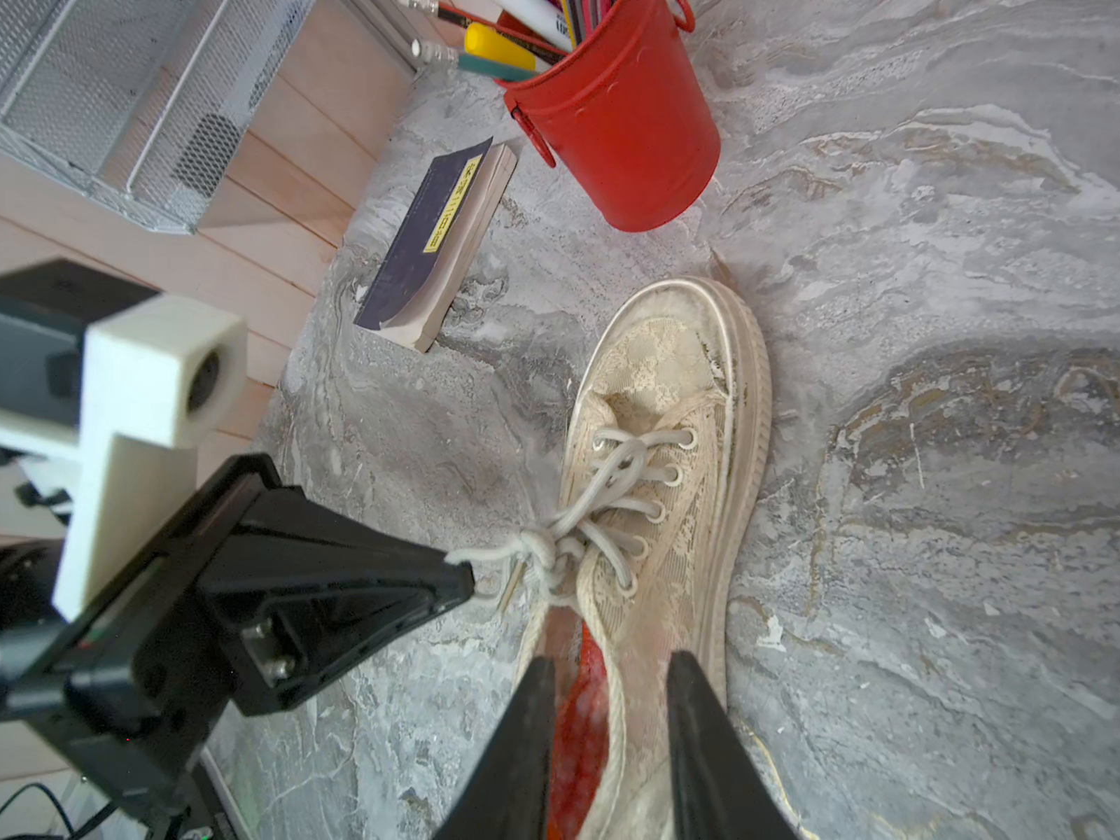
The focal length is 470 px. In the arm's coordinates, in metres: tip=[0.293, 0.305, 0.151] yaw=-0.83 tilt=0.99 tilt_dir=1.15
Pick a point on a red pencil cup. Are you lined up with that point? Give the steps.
Red pencil cup: pixel (611, 109)
Going straight down, the gripper lands at: (617, 682)
Error right in the image ≈ -0.033 m
Error up in the image ≈ 0.243 m
Image right, in the arm's axes = (cos(yaw), sin(yaw)) = (cos(-0.83), sin(-0.83)) = (0.675, -0.738)
Image up, in the arm's axes = (-sin(yaw), cos(yaw)) = (0.738, 0.675)
Move = error right × image right + error up × image up = -0.033 × (0.675, -0.738) + 0.243 × (0.738, 0.675) = (0.157, 0.188) m
Target = tip + move = (0.293, 0.305) + (0.157, 0.188) = (0.450, 0.493) m
Length of the move = √(0.157² + 0.188²) = 0.245 m
Lined up (within 0.02 m)? 0.245 ≥ 0.02, so no
